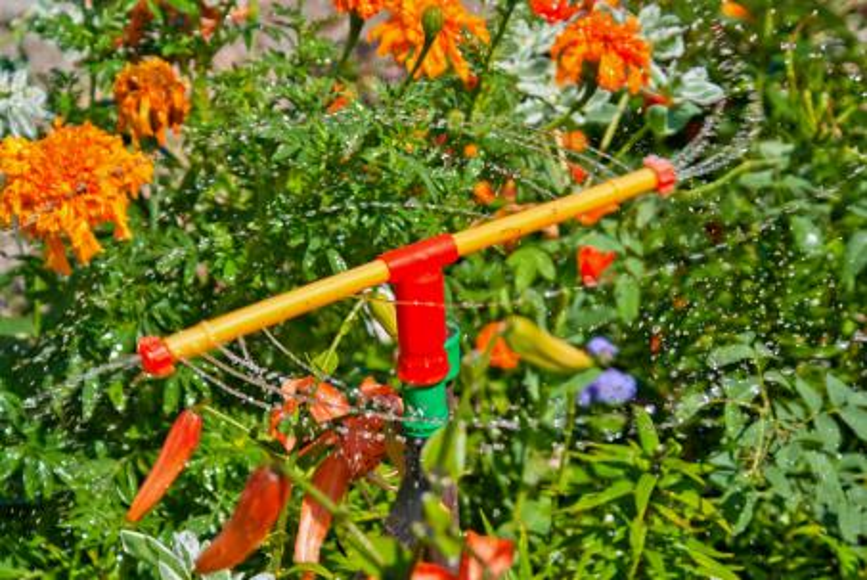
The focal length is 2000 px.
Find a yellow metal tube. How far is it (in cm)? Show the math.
Location: (379, 268)
Endpoints: (169, 349), (655, 177)
Span in pixels = √((655 - 169)² + (349 - 177)²) = 516 px
Actual span ≈ 25.1 cm
Distance = focal length · actual span / span in pixels = 2000 · 25.1 / 516 = 97.3 cm
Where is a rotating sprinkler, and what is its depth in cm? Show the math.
Location: (410, 309)
Endpoints: (150, 374), (674, 182)
Span in pixels = √((674 - 150)² + (374 - 182)²) = 558 px
Actual span ≈ 27.8 cm
Distance = focal length · actual span / span in pixels = 2000 · 27.8 / 558 = 99.6 cm
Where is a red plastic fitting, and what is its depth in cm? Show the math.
Location: (422, 307)
Endpoints: (422, 240), (422, 385)
Span in pixels = 385 - 240 = 145 px
Actual span ≈ 7.3 cm
Distance = focal length · actual span / span in pixels = 2000 · 7.3 / 145 = 100.7 cm
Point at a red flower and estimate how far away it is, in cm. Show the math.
Location: (167, 464)
Endpoints: (134, 519), (196, 414)
Span in pixels = √((196 - 134)² + (519 - 414)²) = 122 px
Actual span ≈ 6.0 cm
Distance = focal length · actual span / span in pixels = 2000 · 6.0 / 122 = 98.4 cm
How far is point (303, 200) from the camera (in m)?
1.350
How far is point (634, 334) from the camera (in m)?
1.316
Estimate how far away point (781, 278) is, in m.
1.297
